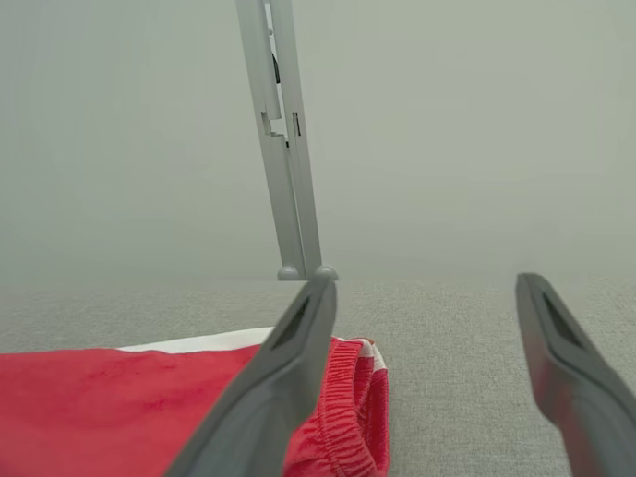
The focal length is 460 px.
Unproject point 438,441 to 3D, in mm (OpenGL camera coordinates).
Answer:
(71, -122, -260)

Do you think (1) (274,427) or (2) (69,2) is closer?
(1) (274,427)

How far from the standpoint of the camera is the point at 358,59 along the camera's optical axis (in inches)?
26.36

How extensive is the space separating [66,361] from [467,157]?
0.567 meters

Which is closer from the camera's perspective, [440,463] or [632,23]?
[440,463]

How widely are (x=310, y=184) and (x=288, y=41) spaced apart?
21.4 centimetres

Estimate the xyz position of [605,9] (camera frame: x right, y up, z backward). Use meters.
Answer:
(0.386, 0.314, -0.561)

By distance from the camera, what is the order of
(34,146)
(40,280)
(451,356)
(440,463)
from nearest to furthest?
(440,463) → (451,356) → (34,146) → (40,280)

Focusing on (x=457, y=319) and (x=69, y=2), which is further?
(x=69, y=2)

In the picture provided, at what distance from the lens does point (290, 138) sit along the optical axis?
0.743 m

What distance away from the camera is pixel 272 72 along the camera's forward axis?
0.712 meters

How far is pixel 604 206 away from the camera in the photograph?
65.4 centimetres

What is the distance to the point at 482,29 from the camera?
2.003 ft

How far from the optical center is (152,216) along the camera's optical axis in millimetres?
857

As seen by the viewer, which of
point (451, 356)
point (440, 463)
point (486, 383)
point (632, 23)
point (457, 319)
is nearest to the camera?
point (440, 463)

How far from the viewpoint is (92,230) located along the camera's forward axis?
0.896m

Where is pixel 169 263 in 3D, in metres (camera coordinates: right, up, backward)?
(-0.262, -0.046, -0.887)

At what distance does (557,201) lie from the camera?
2.197ft

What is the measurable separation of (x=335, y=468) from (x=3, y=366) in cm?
23.9

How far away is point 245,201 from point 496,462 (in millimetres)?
633

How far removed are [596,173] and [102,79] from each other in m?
0.782

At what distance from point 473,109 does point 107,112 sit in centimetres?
57.7

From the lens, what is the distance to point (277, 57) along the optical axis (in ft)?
2.298
